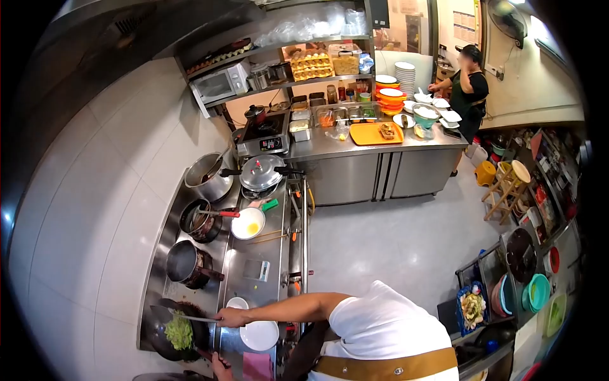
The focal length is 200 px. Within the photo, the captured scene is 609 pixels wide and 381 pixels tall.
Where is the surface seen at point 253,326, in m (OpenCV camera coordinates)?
(-0.194, 0.613, 0.721)

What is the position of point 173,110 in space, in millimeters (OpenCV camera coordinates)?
(-906, -601, 1134)

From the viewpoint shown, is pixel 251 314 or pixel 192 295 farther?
pixel 192 295

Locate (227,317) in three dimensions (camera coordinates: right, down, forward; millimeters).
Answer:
(-204, 373, 466)

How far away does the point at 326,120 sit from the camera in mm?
1470

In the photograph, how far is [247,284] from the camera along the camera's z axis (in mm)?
877

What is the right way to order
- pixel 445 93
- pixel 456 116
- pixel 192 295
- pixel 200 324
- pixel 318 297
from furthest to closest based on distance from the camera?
pixel 445 93 → pixel 456 116 → pixel 192 295 → pixel 200 324 → pixel 318 297

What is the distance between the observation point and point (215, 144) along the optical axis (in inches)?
67.02

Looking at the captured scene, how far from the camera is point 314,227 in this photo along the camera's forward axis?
1.879 metres

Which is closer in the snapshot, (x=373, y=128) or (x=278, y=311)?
(x=278, y=311)

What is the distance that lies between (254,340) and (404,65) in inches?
84.90

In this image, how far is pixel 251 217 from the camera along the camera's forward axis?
1.022 meters

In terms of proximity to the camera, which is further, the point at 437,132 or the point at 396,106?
the point at 396,106

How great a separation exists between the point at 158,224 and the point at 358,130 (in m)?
1.474

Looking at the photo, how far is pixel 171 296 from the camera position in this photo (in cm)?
84.7

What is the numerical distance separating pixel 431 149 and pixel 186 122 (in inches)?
76.25

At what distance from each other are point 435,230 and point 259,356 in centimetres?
178.1

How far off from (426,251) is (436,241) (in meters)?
0.144

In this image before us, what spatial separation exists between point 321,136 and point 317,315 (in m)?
1.248

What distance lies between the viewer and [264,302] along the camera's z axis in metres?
0.803

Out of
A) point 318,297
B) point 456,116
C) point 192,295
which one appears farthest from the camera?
point 456,116

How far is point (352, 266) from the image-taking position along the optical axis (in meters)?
1.589

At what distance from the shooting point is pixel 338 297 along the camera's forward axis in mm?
382
